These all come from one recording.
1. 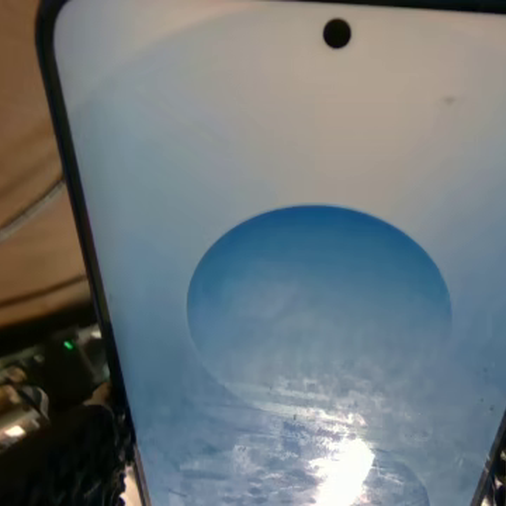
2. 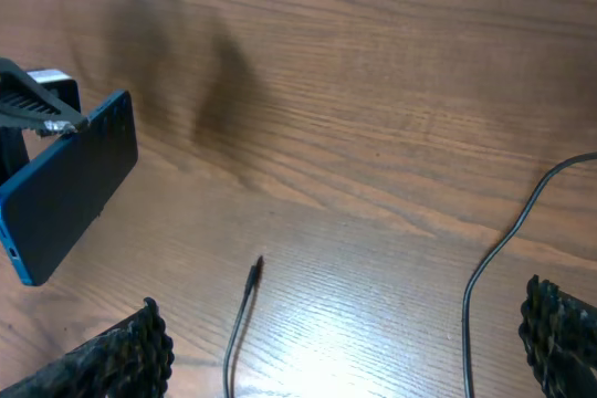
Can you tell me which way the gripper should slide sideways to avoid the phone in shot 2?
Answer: Right
